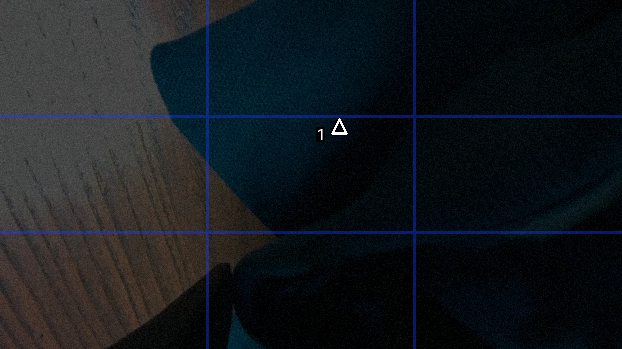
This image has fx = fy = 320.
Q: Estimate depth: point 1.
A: Approximately 90 millimetres.
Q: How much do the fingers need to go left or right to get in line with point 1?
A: 9 millimetres right.
